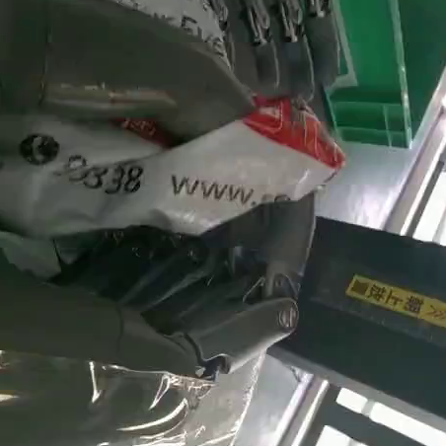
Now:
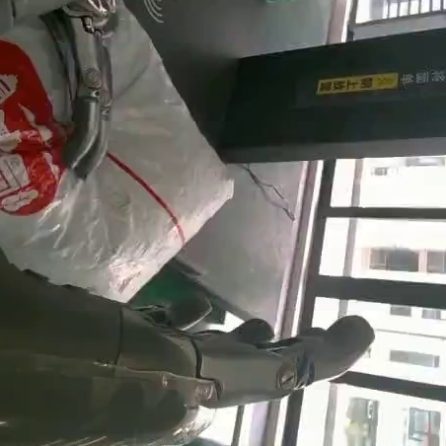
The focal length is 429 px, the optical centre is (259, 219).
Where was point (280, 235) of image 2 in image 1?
[277, 401]
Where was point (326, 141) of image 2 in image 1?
[335, 368]
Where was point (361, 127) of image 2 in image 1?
[388, 370]
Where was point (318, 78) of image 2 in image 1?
[354, 271]
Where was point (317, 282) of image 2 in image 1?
[333, 409]
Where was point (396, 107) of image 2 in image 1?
[445, 360]
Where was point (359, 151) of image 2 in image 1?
[378, 397]
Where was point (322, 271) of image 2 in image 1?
[342, 399]
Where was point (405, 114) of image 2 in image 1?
out of view
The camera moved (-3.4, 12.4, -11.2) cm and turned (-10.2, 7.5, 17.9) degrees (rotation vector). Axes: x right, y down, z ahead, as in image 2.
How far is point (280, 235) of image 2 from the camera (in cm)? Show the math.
In image 1: (277, 401)
Lens distortion: small
Corrected for the turn = (277, 401) rotated by (10.2, -7.5, -17.9) degrees = (263, 312)
Parallax in y = 312 - 235 = 77 px
Pixels from centre = 312 - 219 = 93 px
Depth = (focal length * move down - pixels from centre * move ahead) / parallax = (429 * 12.4 - 93 * (-11.2)) / 77 = (5319.6 - (-1041.6)) / 77 = 6361.2 / 77 = 82.6 cm
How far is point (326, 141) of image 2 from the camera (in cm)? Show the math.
In image 1: (335, 368)
Lens distortion: small
Corrected for the turn = (335, 368) rotated by (10.2, -7.5, -17.9) degrees = (305, 266)
Parallax in y = 266 - 141 = 125 px
Pixels from centre = 266 - 219 = 47 px
Depth = (focal length * move down - pixels from centre * move ahead) / parallax = (429 * 12.4 - 47 * (-11.2)) / 125 = (5319.6 - (-526.4)) / 125 = 5846 / 125 = 46.8 cm
